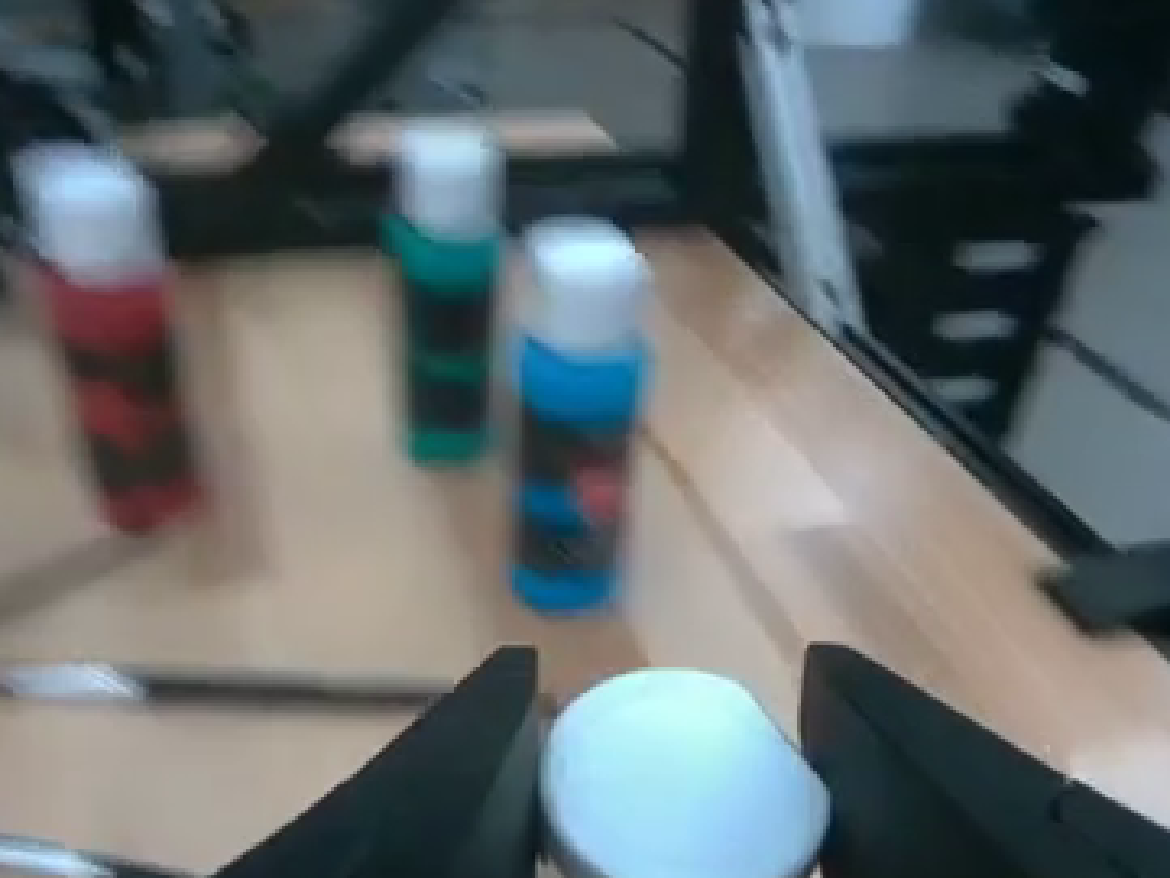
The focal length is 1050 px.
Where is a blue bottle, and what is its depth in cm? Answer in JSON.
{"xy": [594, 286], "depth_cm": 24.0}
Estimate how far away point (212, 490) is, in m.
0.324
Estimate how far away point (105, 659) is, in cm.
26.6
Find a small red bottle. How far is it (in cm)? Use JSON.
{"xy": [89, 202], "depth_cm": 25.8}
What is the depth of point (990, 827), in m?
0.067
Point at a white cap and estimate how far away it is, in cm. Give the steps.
Pixel: (682, 788)
Edges: (550, 844), (819, 850)
Apparent span = √((819 - 550)² + (850 - 844)²) = 269 px
Actual span ≈ 2.4 cm
Depth = focal length × actual span / apparent span = 1050 × 2.4 / 269 = 9.4 cm
